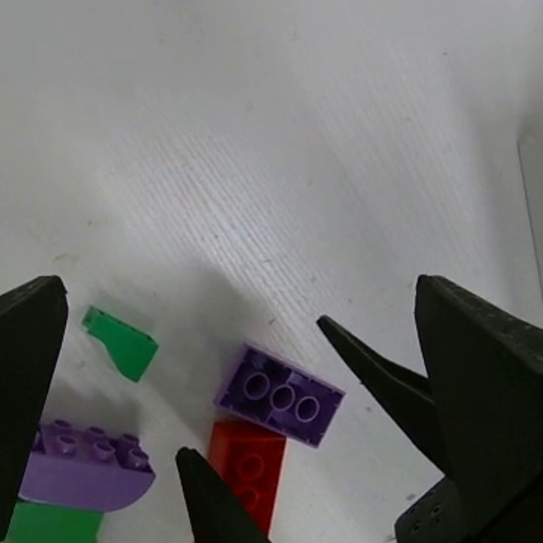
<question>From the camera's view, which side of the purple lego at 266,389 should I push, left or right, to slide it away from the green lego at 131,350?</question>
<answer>Left.</answer>
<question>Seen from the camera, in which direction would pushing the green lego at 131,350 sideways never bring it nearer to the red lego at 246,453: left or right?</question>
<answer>Left.</answer>
